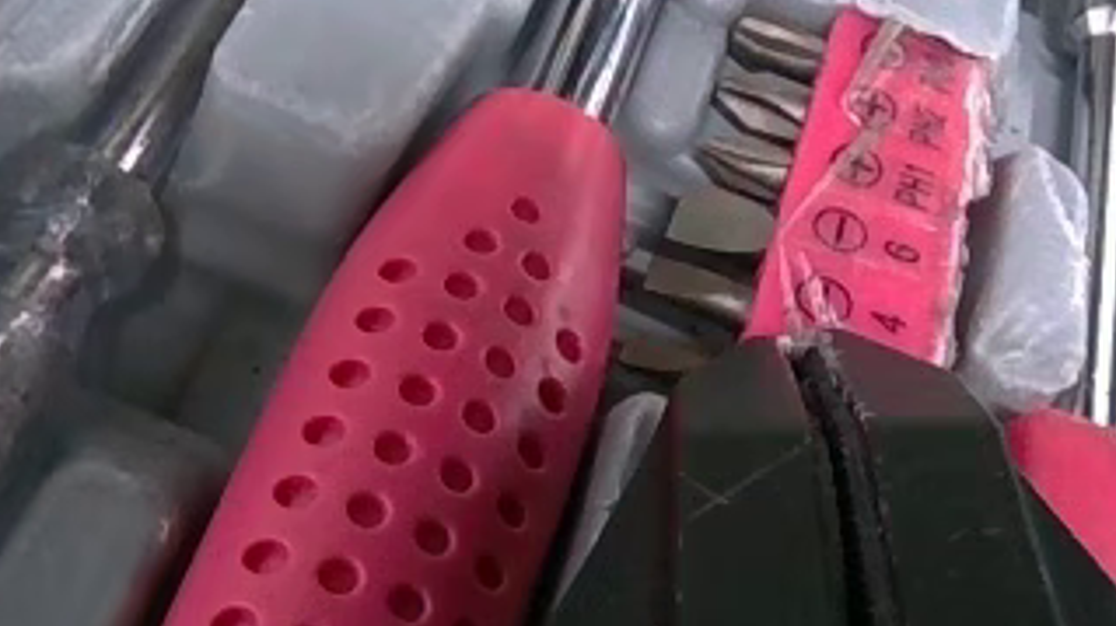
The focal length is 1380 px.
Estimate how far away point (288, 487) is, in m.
0.090
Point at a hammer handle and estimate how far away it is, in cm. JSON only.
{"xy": [351, 592], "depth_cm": 8.8}
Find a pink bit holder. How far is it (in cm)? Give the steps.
Position in the image: (858, 187)
Endpoints: (788, 171), (966, 208)
Size in pixels = √((966 − 788)² + (208 − 171)²) = 182 px
Physical size ≈ 1.7 cm
Depth = focal length × physical size ÷ size in pixels = 1380 × 1.7 ÷ 182 = 12.9 cm
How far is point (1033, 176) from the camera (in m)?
0.135
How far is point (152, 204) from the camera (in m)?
0.102
